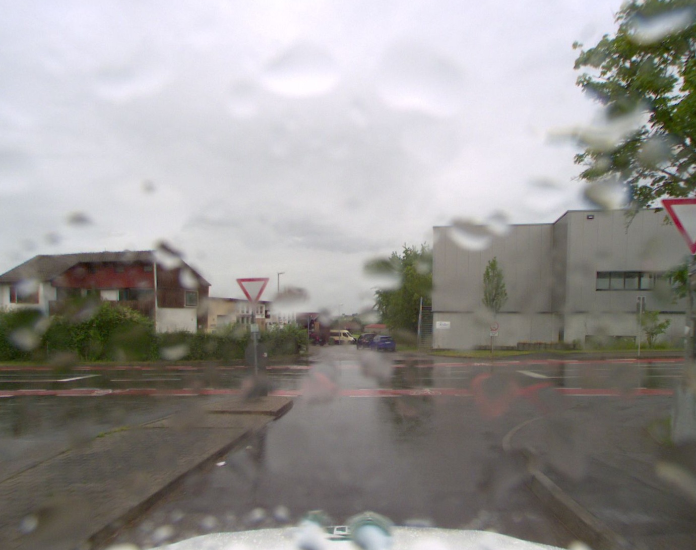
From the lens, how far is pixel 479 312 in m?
43.0

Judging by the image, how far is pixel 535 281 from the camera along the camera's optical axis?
42160 mm

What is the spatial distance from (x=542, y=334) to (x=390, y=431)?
121 feet

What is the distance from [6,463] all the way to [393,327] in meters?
73.1

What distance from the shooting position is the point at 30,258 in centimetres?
4318

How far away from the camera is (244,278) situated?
480 inches

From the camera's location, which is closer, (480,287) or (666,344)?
(666,344)

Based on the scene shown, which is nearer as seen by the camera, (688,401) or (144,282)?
(688,401)

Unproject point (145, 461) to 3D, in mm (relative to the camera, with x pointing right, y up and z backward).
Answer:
(-2492, -2248, -5718)

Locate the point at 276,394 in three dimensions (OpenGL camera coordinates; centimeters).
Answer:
(-215, -354, -1431)

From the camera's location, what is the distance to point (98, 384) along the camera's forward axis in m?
29.5

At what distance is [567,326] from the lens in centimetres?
3725

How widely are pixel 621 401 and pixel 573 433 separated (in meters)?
4.67

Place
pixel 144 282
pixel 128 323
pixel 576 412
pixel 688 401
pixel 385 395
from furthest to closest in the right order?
pixel 144 282, pixel 128 323, pixel 385 395, pixel 576 412, pixel 688 401

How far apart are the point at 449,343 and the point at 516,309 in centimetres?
634

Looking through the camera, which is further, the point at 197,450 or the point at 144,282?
the point at 144,282

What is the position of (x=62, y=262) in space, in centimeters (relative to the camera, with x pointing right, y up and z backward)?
(-2399, 95, -4113)

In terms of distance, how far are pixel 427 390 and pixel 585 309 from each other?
26.5 metres

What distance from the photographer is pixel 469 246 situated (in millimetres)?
43469

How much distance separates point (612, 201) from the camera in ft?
22.8

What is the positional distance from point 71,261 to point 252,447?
40.6 meters

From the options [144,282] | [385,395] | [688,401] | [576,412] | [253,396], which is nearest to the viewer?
[688,401]

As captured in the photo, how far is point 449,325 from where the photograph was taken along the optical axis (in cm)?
4339
